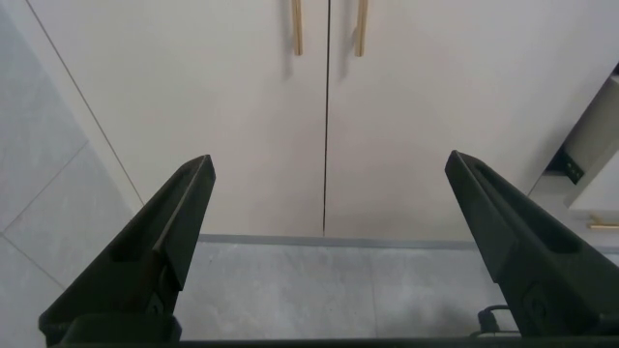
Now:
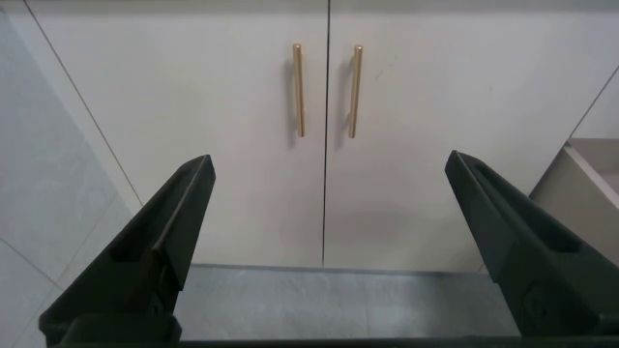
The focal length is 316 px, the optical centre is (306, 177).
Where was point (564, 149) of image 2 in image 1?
[609, 77]
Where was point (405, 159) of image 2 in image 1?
[421, 91]
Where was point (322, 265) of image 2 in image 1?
[323, 234]
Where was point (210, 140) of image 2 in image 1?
[191, 68]
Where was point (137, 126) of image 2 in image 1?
[105, 50]
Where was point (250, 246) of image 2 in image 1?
[243, 210]
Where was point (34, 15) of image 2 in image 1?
out of view
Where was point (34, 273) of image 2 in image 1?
out of view
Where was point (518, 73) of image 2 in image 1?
out of view
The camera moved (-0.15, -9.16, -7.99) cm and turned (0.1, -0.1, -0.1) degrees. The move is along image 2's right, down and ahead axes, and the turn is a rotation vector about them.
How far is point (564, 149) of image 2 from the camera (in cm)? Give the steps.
Same point in image 1: (609, 77)
Lens distortion: too large to triangulate
Depth ≈ 51.4 cm
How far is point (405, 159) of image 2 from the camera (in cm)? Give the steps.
Same point in image 1: (421, 91)
Lens distortion: small
Without the rotation = (421, 91) rotated by (-0.1, 0.1, 0.1) degrees = (422, 92)
Parallax in y = 92 - 159 = -67 px
Pixels from centre = 92 - 177 = -85 px
Depth = (focal length · move down - pixels from centre · move ahead) / parallax = (316 · (-9.16) - (-85) · (-7.99)) / (-67) = (-2894.56 - 679.15) / (-67) = -3573.71 / (-67) = 53.3 cm
